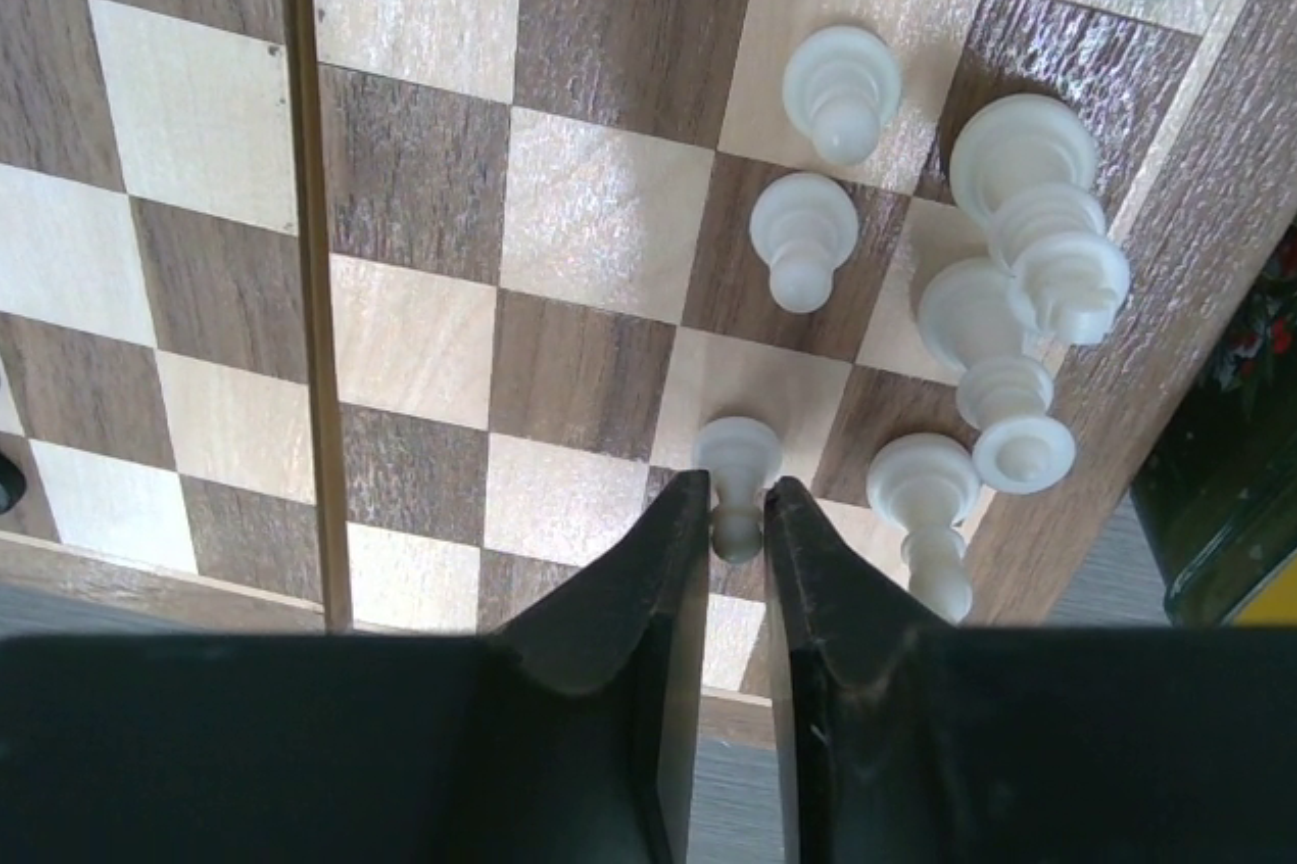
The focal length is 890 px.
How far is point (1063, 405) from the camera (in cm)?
14.9
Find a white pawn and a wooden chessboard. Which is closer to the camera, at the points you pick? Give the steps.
White pawn: pixel (738, 450), depth ≈ 15.1 cm
Wooden chessboard: pixel (564, 25), depth ≈ 11.9 cm
Compare the depths: 11.9 < 15.1
Closer: wooden chessboard
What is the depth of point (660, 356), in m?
0.149
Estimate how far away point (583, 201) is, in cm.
13.4
